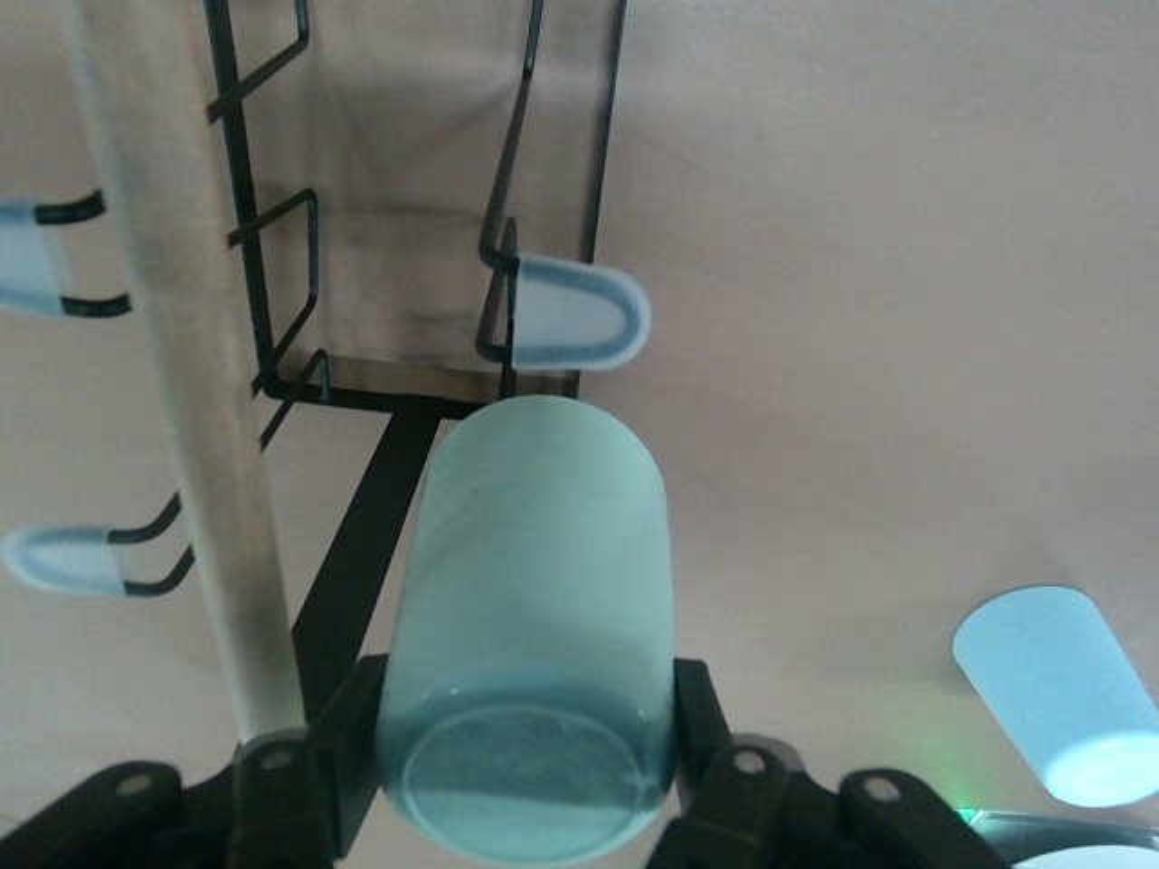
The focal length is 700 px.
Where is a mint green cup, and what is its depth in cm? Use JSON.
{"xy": [526, 734], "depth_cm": 11.7}
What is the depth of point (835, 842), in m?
0.101
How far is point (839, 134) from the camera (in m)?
0.245
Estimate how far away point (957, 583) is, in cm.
36.4
